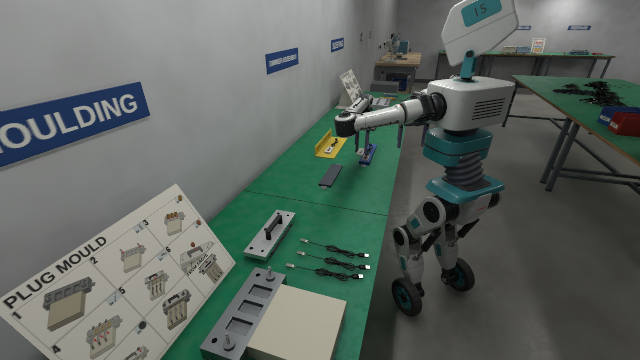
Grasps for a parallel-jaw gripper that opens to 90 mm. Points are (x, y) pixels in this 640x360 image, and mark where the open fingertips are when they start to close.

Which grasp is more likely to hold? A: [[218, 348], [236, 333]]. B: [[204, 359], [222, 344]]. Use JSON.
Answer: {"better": "A", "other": "misses"}

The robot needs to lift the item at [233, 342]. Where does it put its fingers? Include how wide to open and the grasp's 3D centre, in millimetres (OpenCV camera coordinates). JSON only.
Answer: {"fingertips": [[220, 349], [236, 335]], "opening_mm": 41, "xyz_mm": [-199, 354, 630]}

